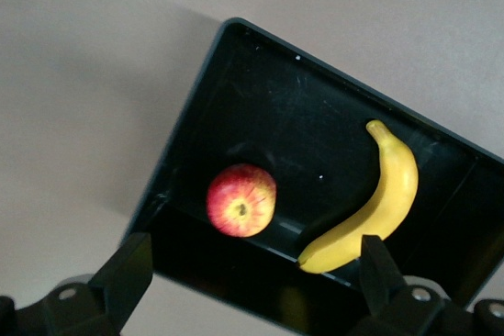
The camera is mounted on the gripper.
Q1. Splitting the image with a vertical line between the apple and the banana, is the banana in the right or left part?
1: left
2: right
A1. 2: right

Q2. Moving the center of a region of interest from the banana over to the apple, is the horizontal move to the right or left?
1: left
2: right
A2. 1: left

